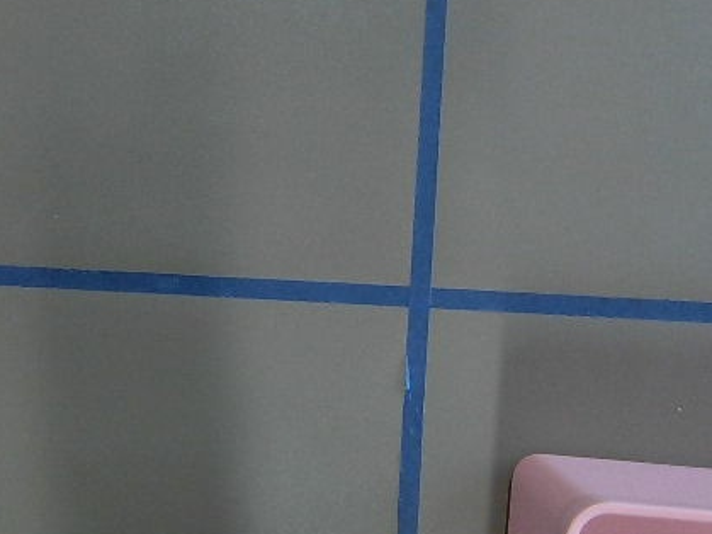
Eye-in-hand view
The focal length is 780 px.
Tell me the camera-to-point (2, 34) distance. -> Somewhere near 0.361 meters.
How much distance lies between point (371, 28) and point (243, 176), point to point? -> ~0.094 meters
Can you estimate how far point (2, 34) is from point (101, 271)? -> Somewhere around 0.124 meters.
